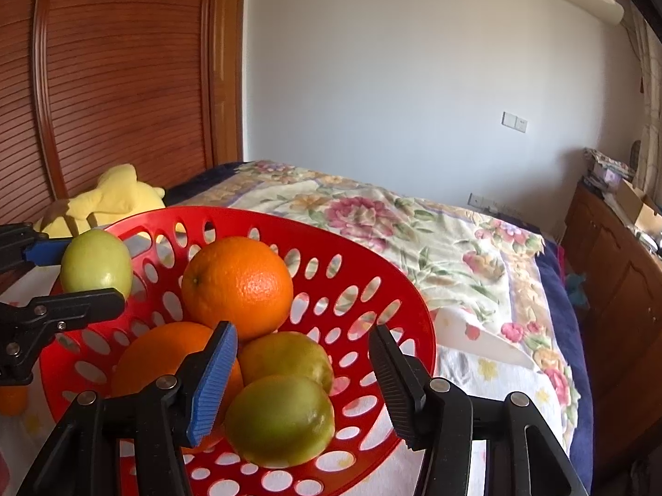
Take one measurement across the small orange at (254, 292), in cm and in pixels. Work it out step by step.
Actual size ~ 7.6 cm
Opposite edges: (189, 263), (290, 309)
Apparent size = sqrt((290 - 189)**2 + (309 - 263)**2) = 111 px
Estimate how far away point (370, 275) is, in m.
0.20
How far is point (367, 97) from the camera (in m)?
1.63
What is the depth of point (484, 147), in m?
1.43
